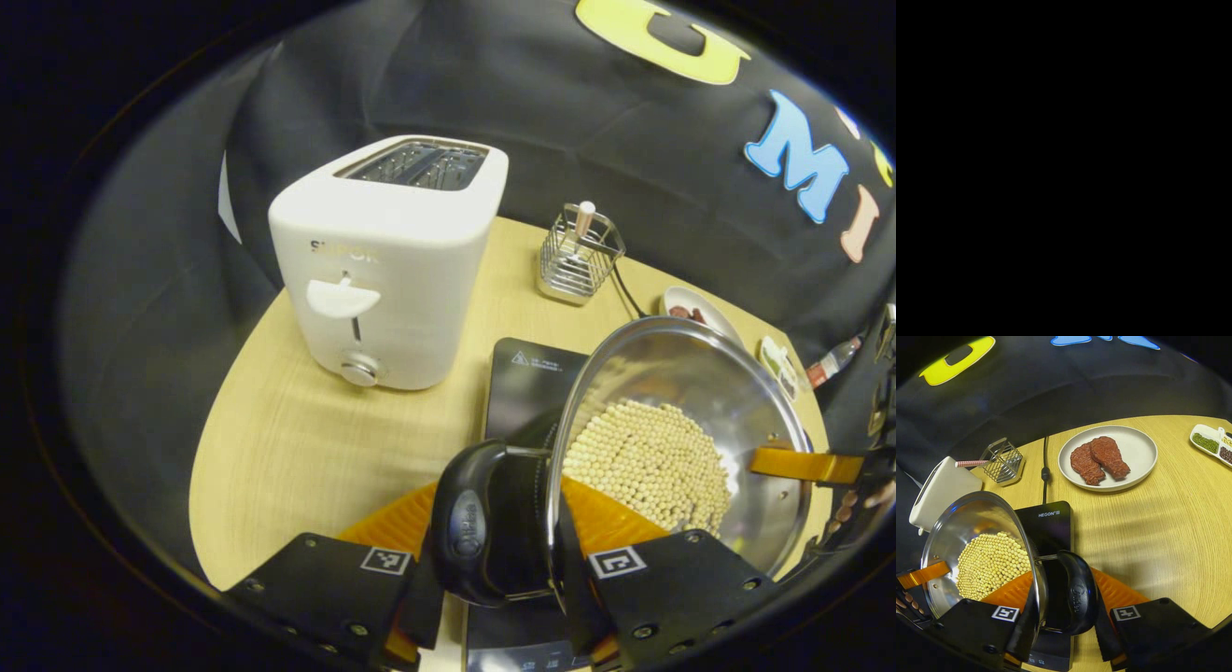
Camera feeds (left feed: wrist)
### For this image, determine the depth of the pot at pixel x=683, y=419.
200 millimetres.

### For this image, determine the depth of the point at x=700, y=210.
368 millimetres.

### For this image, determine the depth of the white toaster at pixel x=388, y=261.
137 millimetres.

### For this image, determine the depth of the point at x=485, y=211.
141 millimetres.

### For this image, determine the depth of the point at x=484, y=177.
177 millimetres.

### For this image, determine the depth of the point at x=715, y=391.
191 millimetres.

